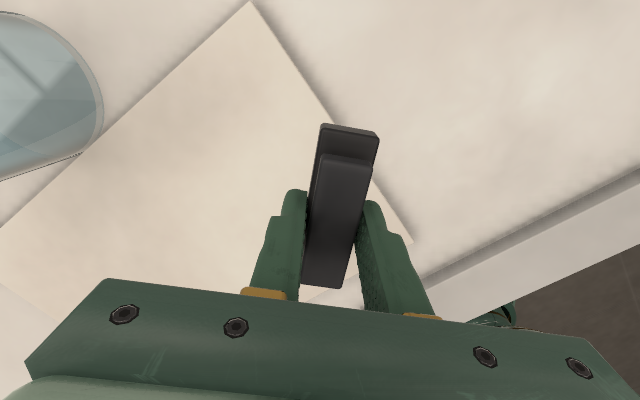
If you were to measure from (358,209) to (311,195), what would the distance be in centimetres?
2.3

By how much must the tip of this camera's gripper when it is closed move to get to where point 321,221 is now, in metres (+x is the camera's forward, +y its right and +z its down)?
(-0.024, -0.005, 0.003)

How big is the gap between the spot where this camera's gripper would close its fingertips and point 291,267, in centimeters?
6.3

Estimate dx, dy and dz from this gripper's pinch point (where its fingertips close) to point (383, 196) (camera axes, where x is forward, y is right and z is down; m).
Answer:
(0.162, 0.063, -0.010)

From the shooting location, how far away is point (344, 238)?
13.2 centimetres

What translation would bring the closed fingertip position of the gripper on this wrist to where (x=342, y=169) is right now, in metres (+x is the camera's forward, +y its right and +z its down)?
(-0.034, 0.004, -0.018)

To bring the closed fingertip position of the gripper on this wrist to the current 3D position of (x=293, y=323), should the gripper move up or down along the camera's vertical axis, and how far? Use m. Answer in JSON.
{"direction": "down", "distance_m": 0.019}

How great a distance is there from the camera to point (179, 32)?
0.854 ft

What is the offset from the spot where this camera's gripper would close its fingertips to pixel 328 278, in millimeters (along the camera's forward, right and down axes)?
(-10, -1, 32)

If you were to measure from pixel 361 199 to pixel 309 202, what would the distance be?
2.6cm

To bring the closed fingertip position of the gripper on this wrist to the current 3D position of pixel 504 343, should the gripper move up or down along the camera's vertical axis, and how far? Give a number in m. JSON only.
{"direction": "down", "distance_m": 0.025}

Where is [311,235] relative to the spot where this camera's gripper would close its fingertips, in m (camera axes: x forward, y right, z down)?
(-0.021, -0.009, 0.010)

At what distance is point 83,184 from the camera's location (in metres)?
0.308

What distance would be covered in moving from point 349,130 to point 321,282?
0.073 metres

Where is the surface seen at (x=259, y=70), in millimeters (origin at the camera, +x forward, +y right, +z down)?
(262, -54, -116)

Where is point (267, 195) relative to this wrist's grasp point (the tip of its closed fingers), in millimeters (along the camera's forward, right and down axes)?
(161, -62, -11)

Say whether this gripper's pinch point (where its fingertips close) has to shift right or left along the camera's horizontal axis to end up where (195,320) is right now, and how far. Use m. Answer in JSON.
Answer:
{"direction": "left", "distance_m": 0.029}

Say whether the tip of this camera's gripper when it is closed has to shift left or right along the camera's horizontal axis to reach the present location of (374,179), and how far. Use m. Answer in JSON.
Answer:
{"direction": "right", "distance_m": 0.054}

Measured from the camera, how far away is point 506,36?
0.859 feet

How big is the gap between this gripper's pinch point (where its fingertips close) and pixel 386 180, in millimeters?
183
